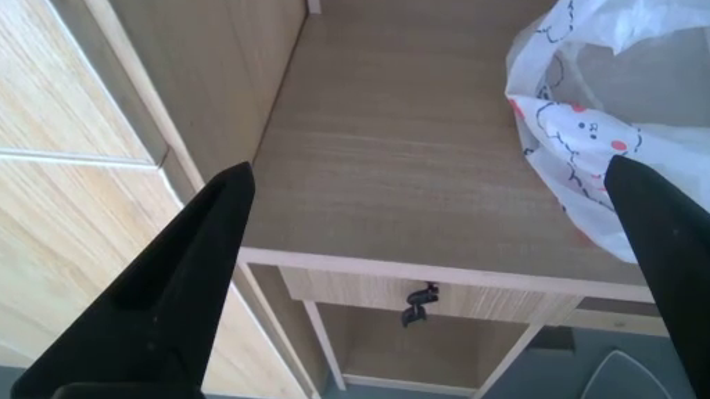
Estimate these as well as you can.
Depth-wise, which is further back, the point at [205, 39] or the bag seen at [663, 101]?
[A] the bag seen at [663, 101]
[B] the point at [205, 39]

[A]

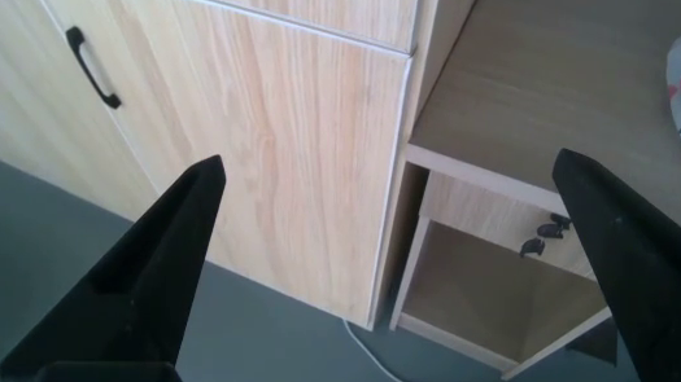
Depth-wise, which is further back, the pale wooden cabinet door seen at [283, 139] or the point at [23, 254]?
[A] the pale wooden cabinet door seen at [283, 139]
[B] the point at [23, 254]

[B]

